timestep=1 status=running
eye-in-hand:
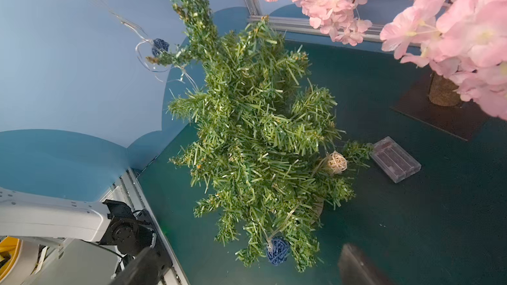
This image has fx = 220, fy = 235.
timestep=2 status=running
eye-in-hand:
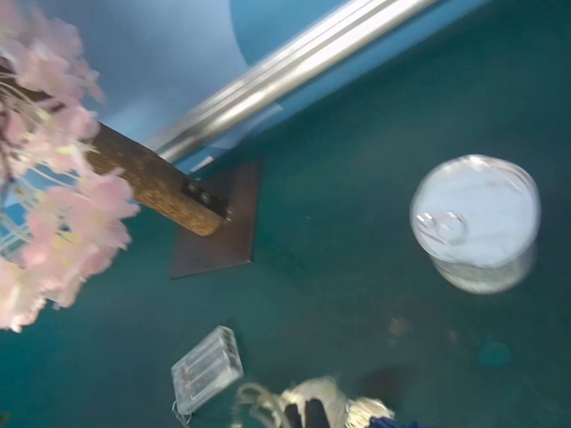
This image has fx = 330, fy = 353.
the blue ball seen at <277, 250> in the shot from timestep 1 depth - 29.0cm
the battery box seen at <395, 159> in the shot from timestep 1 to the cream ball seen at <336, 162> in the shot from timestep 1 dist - 21.2cm
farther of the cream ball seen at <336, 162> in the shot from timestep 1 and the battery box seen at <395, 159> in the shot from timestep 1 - the battery box
